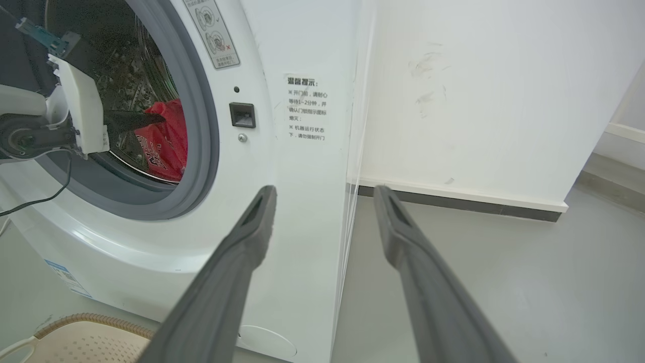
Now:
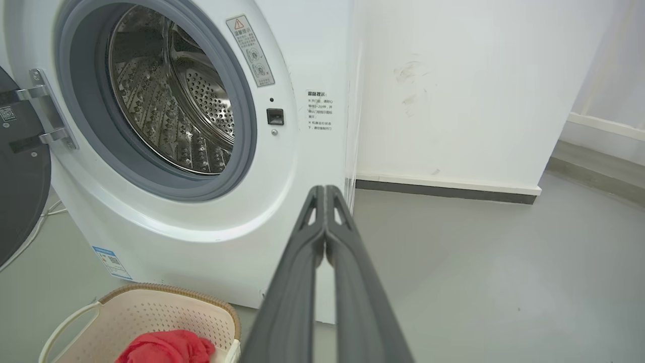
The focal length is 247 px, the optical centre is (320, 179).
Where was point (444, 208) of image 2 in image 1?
[457, 223]
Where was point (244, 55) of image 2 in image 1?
[193, 18]
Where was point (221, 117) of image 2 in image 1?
hidden
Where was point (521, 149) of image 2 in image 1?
[550, 161]
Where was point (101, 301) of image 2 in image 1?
[36, 336]
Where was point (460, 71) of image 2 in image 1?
[487, 66]
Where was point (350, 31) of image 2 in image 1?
out of view
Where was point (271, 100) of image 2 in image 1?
[236, 89]
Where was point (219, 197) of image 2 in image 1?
[179, 217]
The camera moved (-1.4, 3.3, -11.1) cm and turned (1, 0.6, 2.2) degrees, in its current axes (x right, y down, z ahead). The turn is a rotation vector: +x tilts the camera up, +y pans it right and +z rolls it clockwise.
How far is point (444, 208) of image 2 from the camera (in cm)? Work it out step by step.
Same point in image 1: (457, 223)
Lens distortion: small
Corrected for the turn = (457, 223) rotated by (-1, -0.6, -2.2) degrees = (456, 222)
Parallax in y = 222 - 208 = 14 px
Pixels from centre = 222 - 179 = 43 px
Depth = (focal length × move down - pixels from centre × move ahead) / parallax = (247 × 3.3 - 43 × (-11.1)) / 14 = (815.1 - (-477.3)) / 14 = 1292.4 / 14 = 92.3 cm
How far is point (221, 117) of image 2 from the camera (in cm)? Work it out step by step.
Same point in image 1: hidden, so can't triangulate
Estimated depth ≈ 76.3 cm
